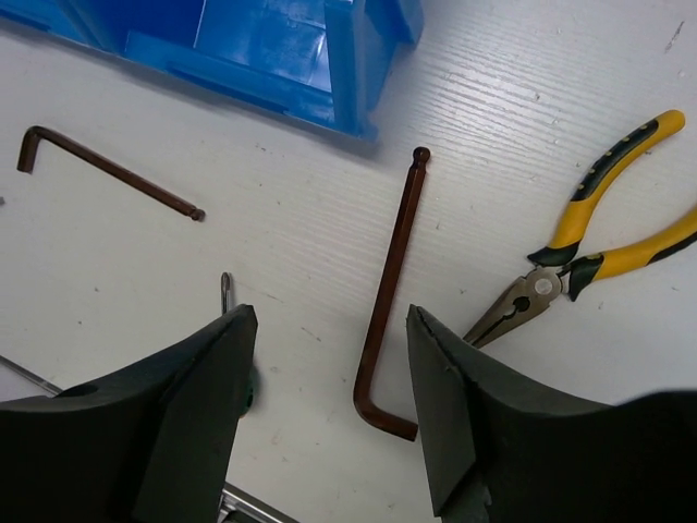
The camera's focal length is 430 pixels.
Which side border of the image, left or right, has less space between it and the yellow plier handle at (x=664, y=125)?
right
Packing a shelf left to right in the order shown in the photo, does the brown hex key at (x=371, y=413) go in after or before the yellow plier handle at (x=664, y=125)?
before
